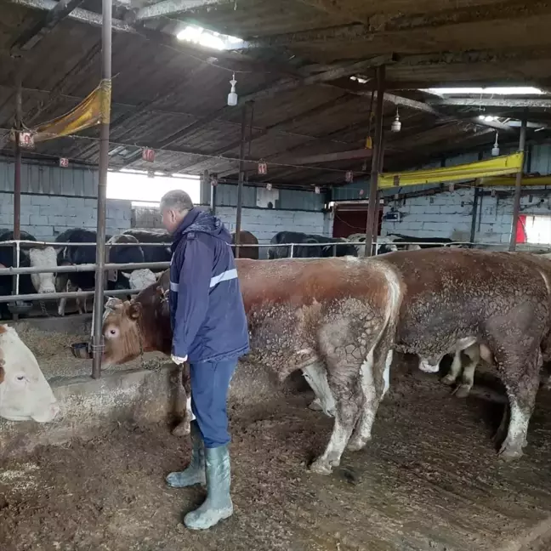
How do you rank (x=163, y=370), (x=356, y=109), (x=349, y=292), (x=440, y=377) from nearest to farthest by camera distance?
1. (x=349, y=292)
2. (x=163, y=370)
3. (x=440, y=377)
4. (x=356, y=109)

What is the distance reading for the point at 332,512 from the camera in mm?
2863

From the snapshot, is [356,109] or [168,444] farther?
[356,109]

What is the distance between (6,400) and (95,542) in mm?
993

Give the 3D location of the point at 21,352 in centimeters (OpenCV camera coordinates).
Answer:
(-155, 47, 292)

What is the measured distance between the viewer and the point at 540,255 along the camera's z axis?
15.9ft

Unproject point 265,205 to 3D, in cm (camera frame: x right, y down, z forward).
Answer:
(-38, -272, 1856)

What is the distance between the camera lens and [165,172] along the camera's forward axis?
624 inches

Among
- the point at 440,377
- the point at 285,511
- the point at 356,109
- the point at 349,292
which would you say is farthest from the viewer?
the point at 356,109

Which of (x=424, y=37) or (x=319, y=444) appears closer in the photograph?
(x=319, y=444)

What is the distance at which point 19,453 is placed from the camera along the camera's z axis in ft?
10.9

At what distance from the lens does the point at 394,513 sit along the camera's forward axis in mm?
2881

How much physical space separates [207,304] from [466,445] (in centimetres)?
265

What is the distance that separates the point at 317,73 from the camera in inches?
300

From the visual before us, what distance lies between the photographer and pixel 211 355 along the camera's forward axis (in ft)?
8.53

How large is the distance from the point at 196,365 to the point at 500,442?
8.95 ft

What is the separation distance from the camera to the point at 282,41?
626 cm

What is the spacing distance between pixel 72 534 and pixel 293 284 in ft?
6.77

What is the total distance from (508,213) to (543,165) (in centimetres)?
170

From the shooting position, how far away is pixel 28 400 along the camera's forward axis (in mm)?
2908

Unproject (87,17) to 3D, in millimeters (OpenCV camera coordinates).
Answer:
(-2477, -3394, 6297)

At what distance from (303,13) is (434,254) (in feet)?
10.3

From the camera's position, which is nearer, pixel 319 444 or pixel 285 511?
pixel 285 511
